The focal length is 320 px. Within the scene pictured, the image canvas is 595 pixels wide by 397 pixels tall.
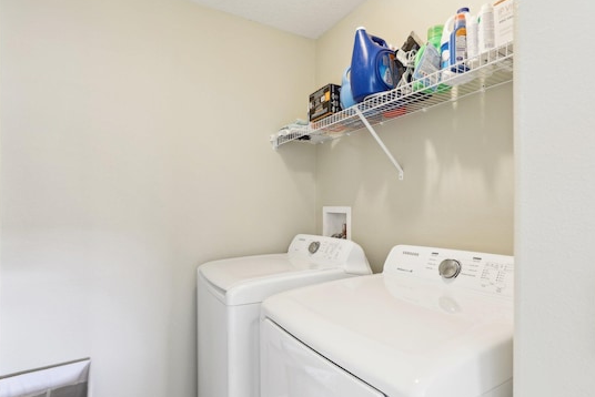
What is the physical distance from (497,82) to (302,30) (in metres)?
1.47

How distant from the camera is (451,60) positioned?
3.72ft

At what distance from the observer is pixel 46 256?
158 centimetres

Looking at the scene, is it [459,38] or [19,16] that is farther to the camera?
[19,16]

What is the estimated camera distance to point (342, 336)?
74cm

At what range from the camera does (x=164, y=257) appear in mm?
1828

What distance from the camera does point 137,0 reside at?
1.84m

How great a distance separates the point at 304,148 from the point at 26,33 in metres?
1.55

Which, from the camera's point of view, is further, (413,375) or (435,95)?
(435,95)

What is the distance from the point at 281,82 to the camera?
7.35 ft

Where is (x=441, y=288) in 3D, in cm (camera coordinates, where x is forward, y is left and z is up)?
(113, -54, -34)

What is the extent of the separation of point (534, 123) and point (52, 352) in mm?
2105

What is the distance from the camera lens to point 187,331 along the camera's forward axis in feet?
6.12

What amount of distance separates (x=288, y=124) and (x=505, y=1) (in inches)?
56.1

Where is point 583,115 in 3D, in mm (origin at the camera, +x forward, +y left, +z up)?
(450, -423, 122)

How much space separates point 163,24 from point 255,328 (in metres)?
1.75

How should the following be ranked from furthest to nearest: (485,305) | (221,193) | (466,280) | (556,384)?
(221,193) → (466,280) → (485,305) → (556,384)

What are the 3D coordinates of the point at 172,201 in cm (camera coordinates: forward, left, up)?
(186, 71, -2)

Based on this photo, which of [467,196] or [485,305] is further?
[467,196]

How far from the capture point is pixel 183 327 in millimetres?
1861

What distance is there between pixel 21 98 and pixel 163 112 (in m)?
0.61

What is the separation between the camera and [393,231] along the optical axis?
1.66m

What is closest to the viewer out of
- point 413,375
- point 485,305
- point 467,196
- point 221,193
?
point 413,375
